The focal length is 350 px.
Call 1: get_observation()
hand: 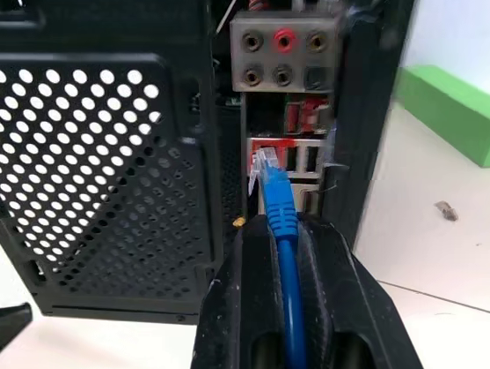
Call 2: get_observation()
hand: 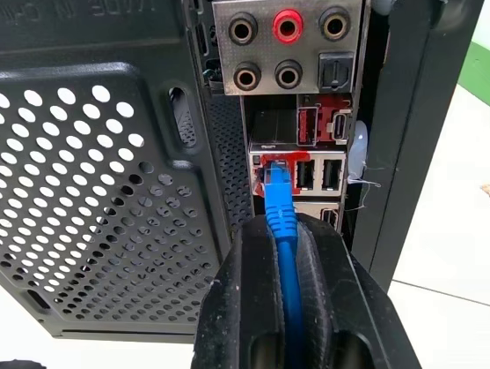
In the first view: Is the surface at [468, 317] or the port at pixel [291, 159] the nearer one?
The port at pixel [291, 159].
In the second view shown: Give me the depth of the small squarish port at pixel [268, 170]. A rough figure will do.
11 centimeters.
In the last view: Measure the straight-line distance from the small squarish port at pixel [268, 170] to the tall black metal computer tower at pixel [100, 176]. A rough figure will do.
6 centimeters.
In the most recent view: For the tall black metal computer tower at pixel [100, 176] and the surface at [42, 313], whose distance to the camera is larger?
The surface at [42, 313].
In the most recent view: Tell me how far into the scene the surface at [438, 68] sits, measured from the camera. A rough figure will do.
9 centimeters.
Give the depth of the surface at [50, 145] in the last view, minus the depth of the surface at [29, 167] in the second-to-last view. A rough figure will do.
-4 centimeters.
